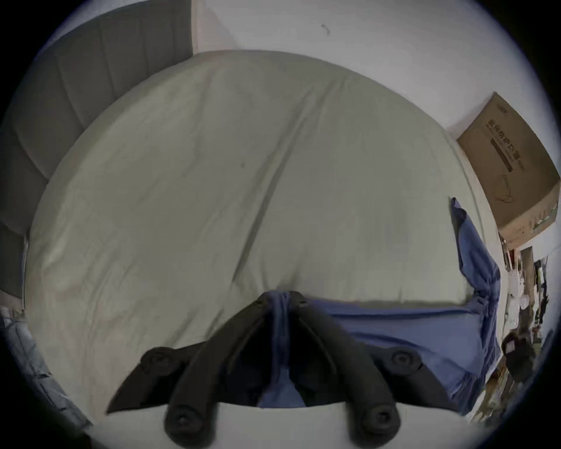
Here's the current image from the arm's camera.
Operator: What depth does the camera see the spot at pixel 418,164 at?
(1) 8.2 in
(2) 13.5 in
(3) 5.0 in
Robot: 1
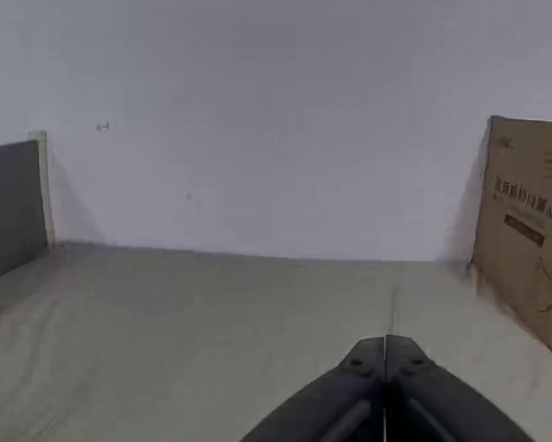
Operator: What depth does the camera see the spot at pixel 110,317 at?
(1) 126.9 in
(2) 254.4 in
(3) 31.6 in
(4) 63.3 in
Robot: 3
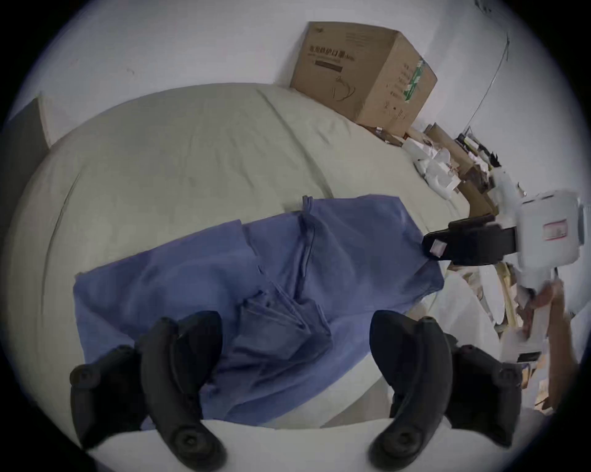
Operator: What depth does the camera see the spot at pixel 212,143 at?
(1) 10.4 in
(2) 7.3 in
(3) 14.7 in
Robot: 1
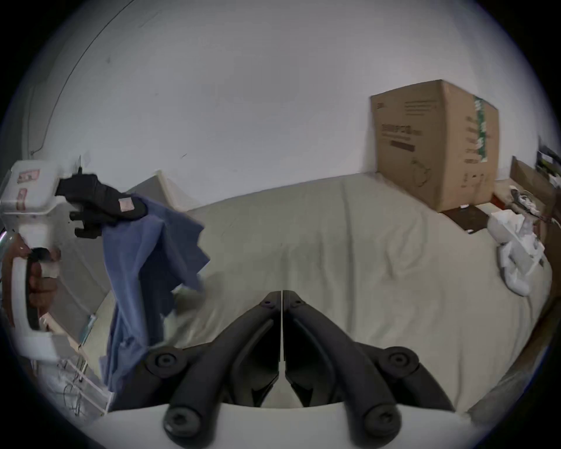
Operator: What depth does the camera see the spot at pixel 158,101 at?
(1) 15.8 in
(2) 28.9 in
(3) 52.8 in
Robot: 2
